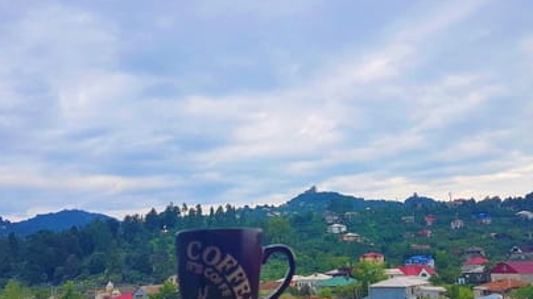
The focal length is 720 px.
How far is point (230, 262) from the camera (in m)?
0.686
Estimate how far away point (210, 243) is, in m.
0.687
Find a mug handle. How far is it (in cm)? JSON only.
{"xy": [286, 275], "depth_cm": 74.6}
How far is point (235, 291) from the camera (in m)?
0.685
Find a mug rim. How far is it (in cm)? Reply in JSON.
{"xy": [220, 229], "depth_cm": 68.8}
